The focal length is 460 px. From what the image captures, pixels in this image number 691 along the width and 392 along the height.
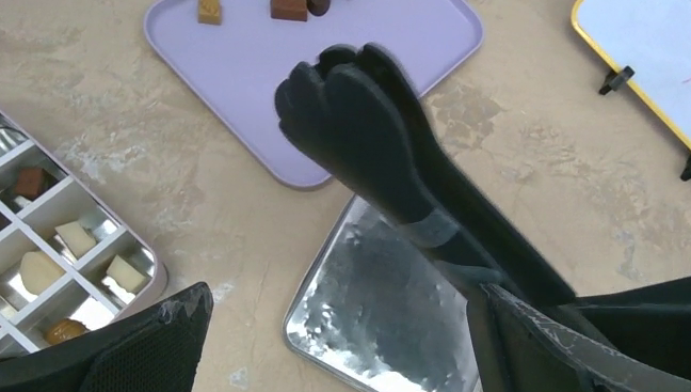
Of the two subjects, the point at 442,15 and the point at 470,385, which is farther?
the point at 442,15

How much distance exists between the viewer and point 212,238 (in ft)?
1.264

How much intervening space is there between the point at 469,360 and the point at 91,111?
0.388m

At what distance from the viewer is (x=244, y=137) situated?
0.417m

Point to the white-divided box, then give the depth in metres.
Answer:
(12, 245), 0.314 metres

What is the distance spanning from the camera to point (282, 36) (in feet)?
1.505

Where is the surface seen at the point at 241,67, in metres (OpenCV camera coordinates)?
(-0.096, -0.118, 0.437)

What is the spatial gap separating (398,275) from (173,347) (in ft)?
1.002

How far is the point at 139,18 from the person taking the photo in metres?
0.430

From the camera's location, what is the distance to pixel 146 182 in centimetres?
38.6

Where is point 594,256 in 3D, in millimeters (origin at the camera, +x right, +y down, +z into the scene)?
(270, 66, 477)

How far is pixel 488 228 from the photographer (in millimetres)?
144

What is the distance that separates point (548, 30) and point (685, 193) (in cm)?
26.4

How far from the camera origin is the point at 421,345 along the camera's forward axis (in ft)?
1.295

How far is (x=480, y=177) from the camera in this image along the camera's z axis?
1.544 ft

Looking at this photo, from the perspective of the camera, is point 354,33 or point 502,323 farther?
point 354,33

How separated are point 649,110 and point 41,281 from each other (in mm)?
670
